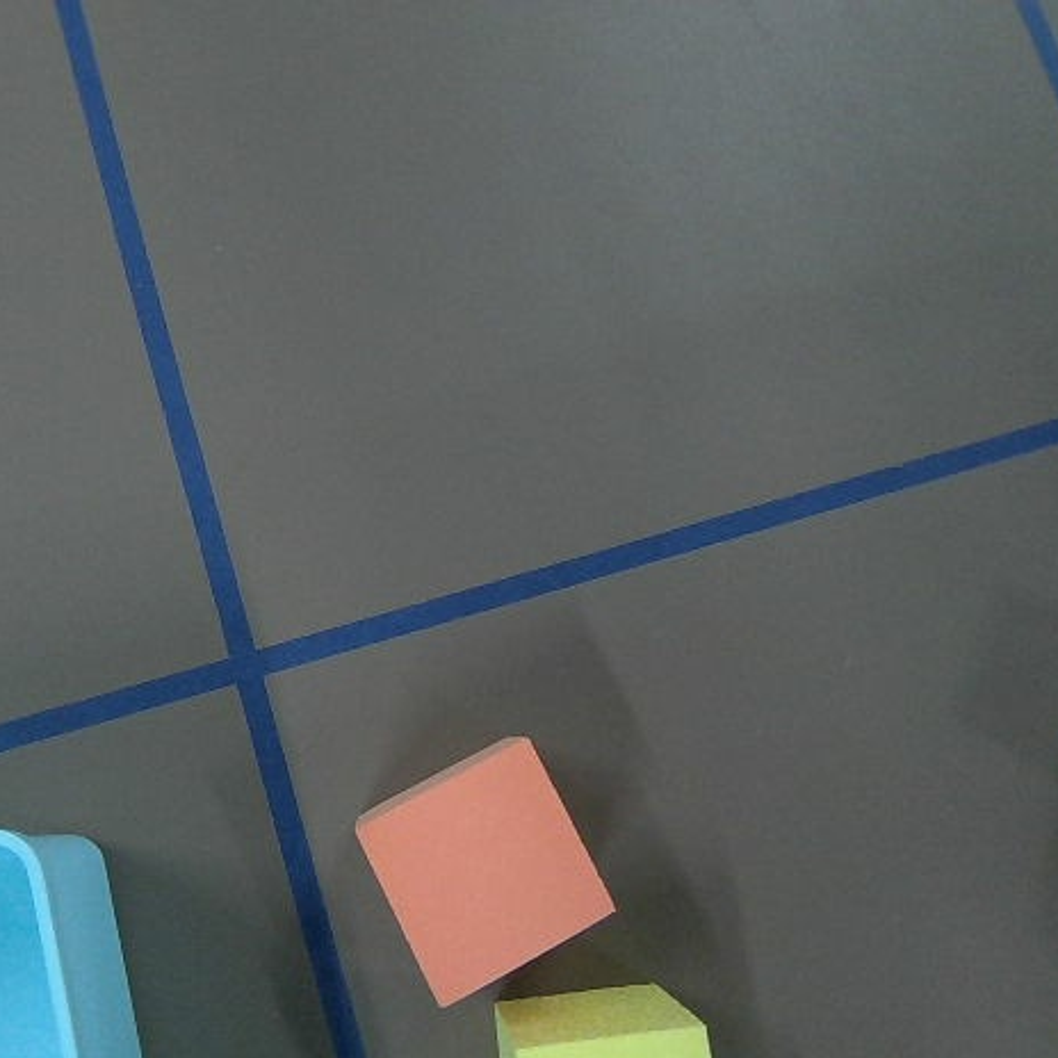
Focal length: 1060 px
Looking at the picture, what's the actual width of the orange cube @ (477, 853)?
6.2 cm
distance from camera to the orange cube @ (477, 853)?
33.3 cm
